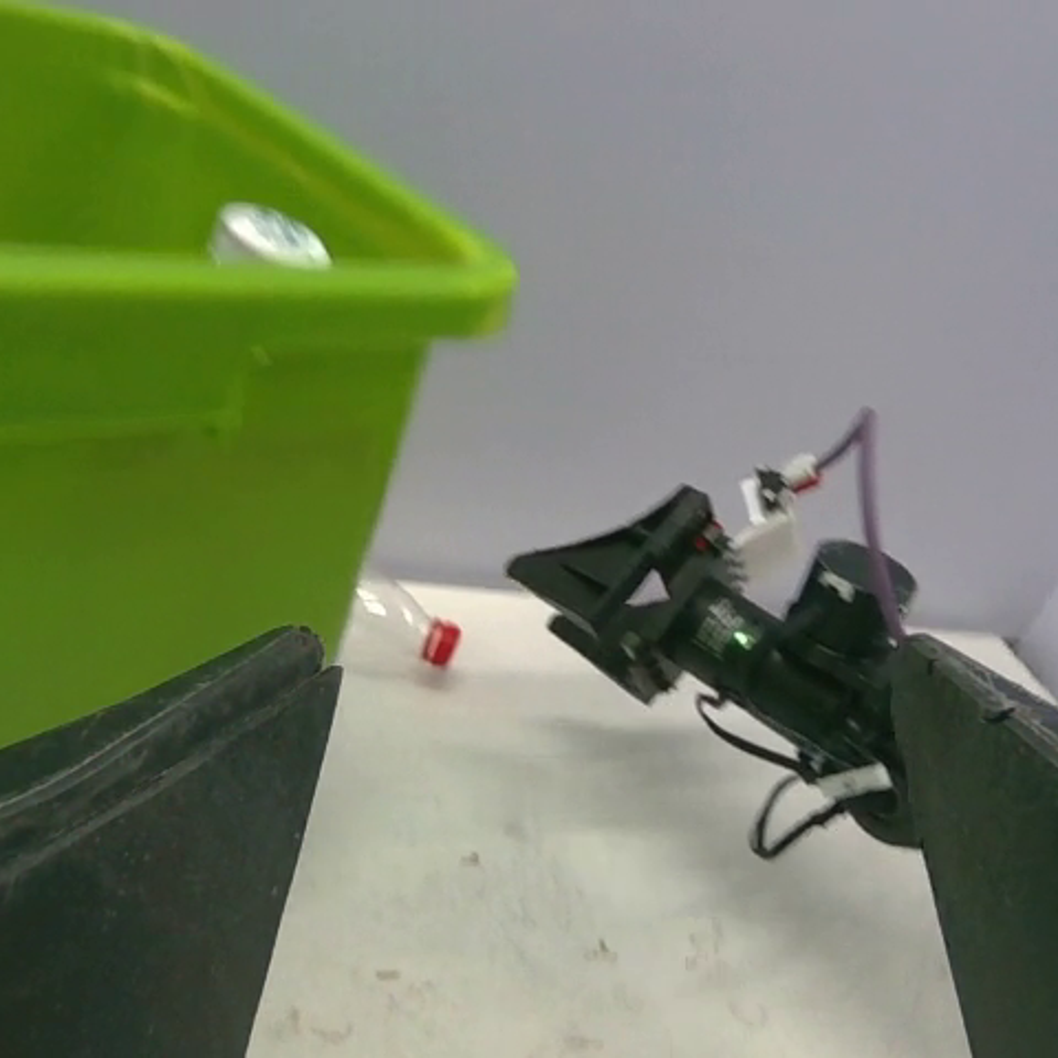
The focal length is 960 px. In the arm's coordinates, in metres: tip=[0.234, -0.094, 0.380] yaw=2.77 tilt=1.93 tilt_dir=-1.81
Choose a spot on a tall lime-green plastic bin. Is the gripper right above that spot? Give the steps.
Tall lime-green plastic bin: pixel (56, 428)
Spot straight below the gripper: below the image
Error right in the image ≈ -0.127 m
Error up in the image ≈ 0.087 m
Image right, in the arm's axes = (cos(yaw), sin(yaw)) = (cos(2.77), sin(2.77)) = (-0.932, 0.363)
Image up, in the arm's axes = (-sin(yaw), cos(yaw)) = (-0.363, -0.932)
Move = error right * image right + error up * image up = -0.127 * (-0.932, 0.363) + 0.087 * (-0.363, -0.932) = (0.087, -0.127) m
New position = tip + move = (0.234, -0.094) + (0.087, -0.127) = (0.321, -0.221) m
Distance to move = sqrt(0.087^2 + (-0.127)^2) = 0.154 m
Lined up (within 0.02 m)? 0.154 >= 0.02, so no
